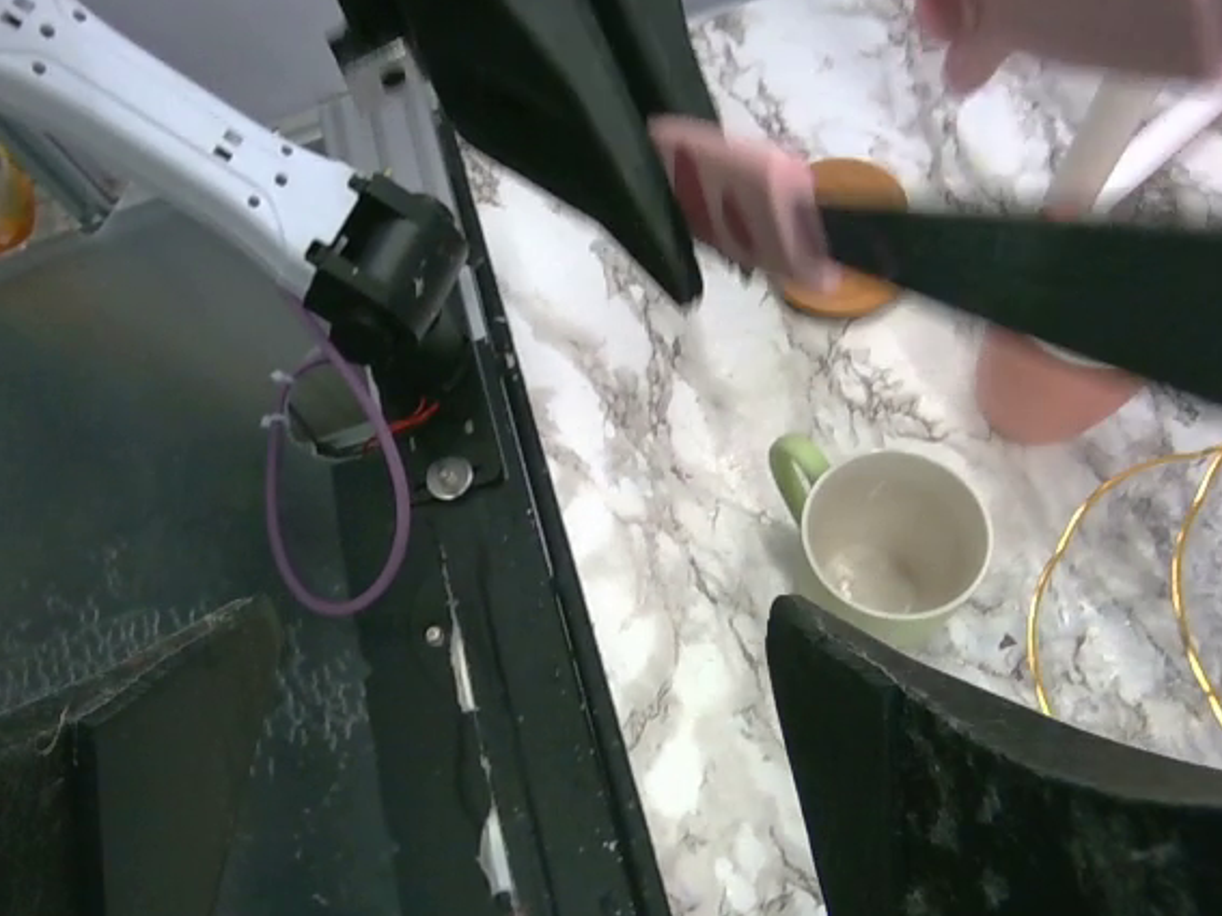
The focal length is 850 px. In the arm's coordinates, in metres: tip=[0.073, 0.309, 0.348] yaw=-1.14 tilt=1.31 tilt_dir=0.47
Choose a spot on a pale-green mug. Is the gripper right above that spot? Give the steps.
Pale-green mug: pixel (895, 529)
Spot straight below the gripper: (656, 799)
Offset right in the picture ≈ 0.137 m
Offset up in the picture ≈ 0.128 m
Picture right, in the arm's axes = (cos(yaw), sin(yaw)) = (cos(-1.14), sin(-1.14)) = (0.418, -0.909)
Picture up, in the arm's axes = (-sin(yaw), cos(yaw)) = (0.909, 0.418)
Move = offset right × picture right + offset up × picture up = 0.137 × (0.418, -0.909) + 0.128 × (0.909, 0.418) = (0.174, -0.071) m
Target = tip + move = (0.073, 0.309) + (0.174, -0.071) = (0.247, 0.238) m
Distance to move = √(0.174² + (-0.071)²) = 0.188 m
Lined up (within 0.02 m)? 0.188 ≥ 0.02, so no
